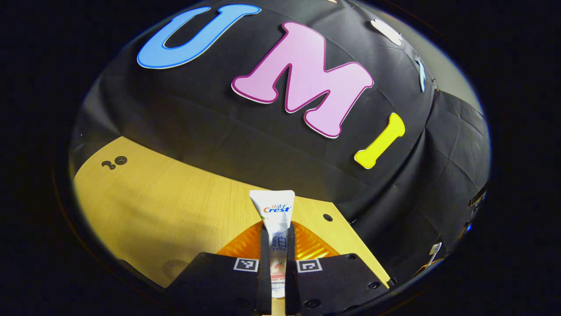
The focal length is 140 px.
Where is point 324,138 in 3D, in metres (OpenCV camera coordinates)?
(0.129, -0.073, 0.388)

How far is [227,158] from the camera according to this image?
1.287ft

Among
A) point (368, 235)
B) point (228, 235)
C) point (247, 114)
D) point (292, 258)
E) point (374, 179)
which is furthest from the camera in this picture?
point (368, 235)

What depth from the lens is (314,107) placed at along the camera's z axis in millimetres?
325

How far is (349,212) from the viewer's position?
698 mm

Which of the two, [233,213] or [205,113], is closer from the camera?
[205,113]

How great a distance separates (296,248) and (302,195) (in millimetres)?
480

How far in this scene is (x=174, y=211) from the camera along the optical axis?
0.763ft

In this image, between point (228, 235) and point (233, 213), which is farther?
point (233, 213)

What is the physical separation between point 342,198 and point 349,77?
569mm

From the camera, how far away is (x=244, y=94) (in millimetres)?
278

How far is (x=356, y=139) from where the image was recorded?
16.04 inches

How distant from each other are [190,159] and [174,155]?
0.208 ft

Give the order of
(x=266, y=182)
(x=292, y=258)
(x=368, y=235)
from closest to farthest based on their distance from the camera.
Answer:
(x=292, y=258) → (x=266, y=182) → (x=368, y=235)

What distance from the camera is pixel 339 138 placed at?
397 millimetres

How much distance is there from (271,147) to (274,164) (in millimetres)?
67

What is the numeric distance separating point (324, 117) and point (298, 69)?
0.160m

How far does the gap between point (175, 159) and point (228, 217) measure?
285 mm

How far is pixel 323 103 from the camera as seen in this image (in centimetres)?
32.2

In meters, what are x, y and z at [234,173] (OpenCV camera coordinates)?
(-0.146, 0.049, 0.436)

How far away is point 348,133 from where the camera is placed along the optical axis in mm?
390

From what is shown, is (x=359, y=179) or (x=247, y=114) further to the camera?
(x=359, y=179)

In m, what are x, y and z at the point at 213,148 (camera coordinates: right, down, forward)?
(-0.186, -0.039, 0.363)
